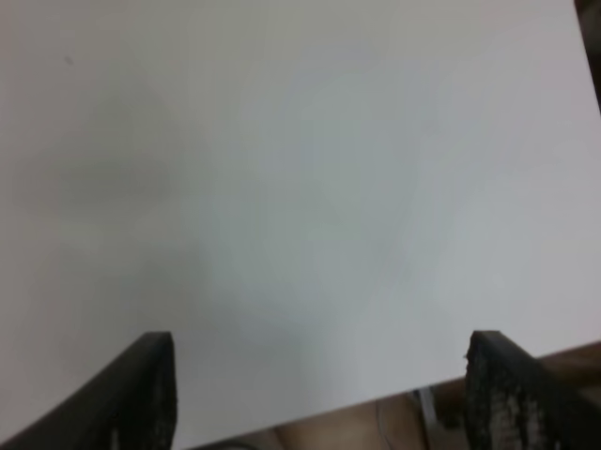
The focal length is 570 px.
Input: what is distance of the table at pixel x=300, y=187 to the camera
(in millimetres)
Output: About 353 millimetres.
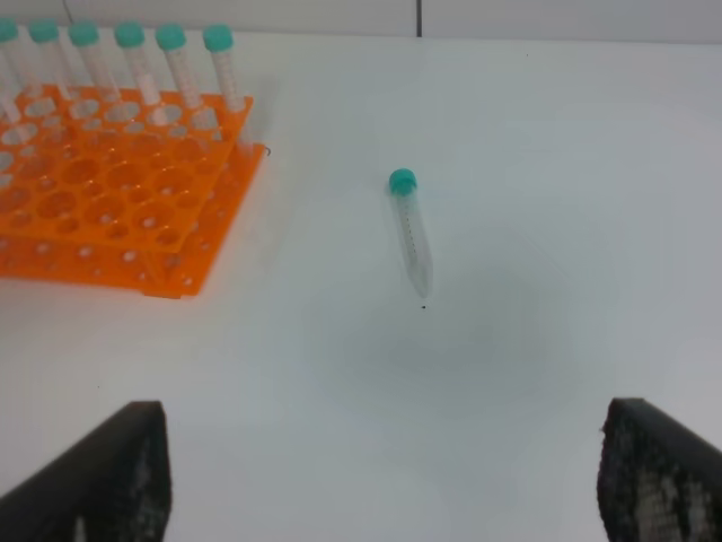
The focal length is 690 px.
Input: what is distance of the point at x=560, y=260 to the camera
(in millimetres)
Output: About 468 millimetres.
